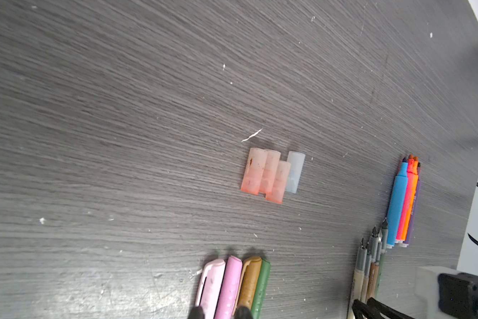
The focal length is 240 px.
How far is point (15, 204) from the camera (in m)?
0.133
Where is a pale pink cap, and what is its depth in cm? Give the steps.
Location: (257, 155)
Endpoints: (249, 192), (259, 148)
Apparent span = sqrt((259 - 249)**2 + (192 - 148)**2) = 45 px
True span ~ 3.5 cm
Depth = focal length * true span / apparent span = 240 * 3.5 / 45 = 18.7 cm
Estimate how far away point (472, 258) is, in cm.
59.4
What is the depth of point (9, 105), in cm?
12.7
